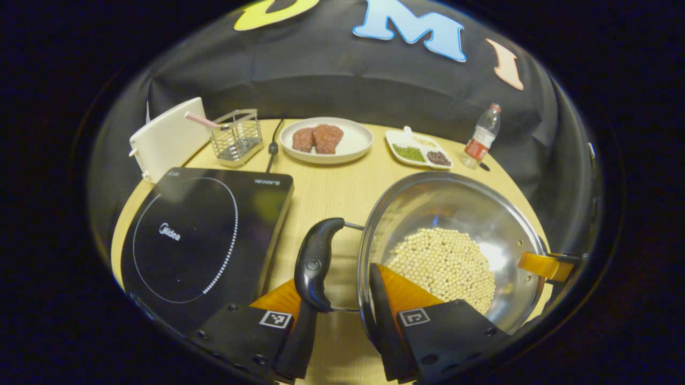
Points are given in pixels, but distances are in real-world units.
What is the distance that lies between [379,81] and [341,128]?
7.66 inches

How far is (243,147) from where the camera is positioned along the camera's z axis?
297 mm

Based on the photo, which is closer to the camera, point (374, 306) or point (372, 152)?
point (374, 306)

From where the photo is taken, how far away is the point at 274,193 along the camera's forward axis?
7.31 inches

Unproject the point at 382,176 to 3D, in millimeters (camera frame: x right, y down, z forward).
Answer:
(71, -37, 298)

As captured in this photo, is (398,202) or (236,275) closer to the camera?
(236,275)

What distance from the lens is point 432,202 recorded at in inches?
8.03

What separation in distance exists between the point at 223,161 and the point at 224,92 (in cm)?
34.1

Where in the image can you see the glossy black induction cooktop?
(198, 236)

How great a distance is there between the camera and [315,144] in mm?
328

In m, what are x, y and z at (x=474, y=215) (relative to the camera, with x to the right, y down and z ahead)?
(0.196, 0.036, 0.200)

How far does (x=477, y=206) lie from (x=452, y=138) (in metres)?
0.407

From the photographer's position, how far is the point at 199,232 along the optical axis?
0.131 meters

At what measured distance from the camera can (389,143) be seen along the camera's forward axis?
36.0cm

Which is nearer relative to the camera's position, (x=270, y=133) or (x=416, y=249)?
(x=416, y=249)

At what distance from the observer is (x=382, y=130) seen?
445 mm

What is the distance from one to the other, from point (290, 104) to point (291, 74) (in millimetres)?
107

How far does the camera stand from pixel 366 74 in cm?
35.0
